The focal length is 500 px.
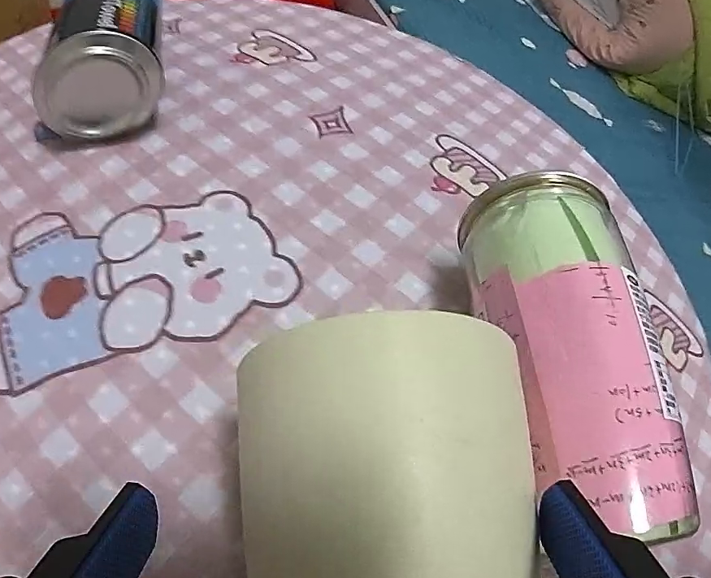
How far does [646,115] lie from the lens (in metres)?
1.08

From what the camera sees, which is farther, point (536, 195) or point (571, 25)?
point (571, 25)

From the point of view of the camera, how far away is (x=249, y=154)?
238 millimetres

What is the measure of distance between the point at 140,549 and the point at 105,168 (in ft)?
0.60

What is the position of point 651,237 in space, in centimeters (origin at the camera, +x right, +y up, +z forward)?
(19.1, 3.8, 28.3)

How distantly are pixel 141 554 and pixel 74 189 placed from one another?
0.577 feet

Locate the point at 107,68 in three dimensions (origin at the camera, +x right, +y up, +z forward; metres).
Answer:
(-0.109, 0.102, 0.189)

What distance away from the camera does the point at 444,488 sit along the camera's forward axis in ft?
0.30

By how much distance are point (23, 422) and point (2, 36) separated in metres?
0.89

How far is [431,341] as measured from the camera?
0.340 ft

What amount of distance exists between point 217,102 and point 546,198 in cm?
18.5

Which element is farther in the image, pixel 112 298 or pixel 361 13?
pixel 361 13

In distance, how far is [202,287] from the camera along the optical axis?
19.0 cm

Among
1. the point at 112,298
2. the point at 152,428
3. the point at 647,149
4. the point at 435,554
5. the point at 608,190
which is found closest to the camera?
the point at 435,554

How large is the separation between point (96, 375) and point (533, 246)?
6.19 inches

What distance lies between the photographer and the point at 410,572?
84mm

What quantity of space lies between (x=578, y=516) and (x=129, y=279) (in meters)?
0.17

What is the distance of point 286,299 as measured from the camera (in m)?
0.20

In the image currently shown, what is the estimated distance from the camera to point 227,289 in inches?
7.58

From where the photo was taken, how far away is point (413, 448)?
9.4 cm

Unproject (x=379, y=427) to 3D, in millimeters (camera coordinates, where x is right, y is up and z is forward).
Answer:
(5, -27, 95)

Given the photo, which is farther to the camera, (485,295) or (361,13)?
(361,13)

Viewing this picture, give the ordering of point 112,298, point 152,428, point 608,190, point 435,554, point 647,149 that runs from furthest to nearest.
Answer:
point 647,149, point 608,190, point 112,298, point 152,428, point 435,554
